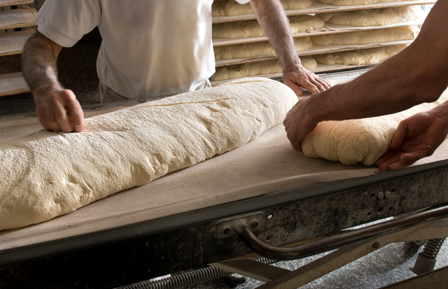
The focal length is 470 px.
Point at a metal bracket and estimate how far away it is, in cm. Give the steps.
Location: (233, 221)
Edges: (216, 231), (264, 217)
Span in pixels = sqrt((264 - 216)**2 + (231 - 217)**2) = 50 px
Actual span ~ 10.4 cm
Depth = focal length * actual span / span in pixels = 470 * 10.4 / 50 = 97.8 cm
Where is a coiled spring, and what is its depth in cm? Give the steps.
Location: (191, 277)
Edges: (120, 287), (277, 261)
Span in pixels = sqrt((277 - 120)**2 + (287 - 261)**2) = 159 px
Actual span ~ 50.3 cm
Depth = focal length * actual span / span in pixels = 470 * 50.3 / 159 = 148.7 cm
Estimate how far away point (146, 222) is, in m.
0.94
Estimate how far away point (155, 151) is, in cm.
111.9
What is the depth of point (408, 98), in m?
1.03
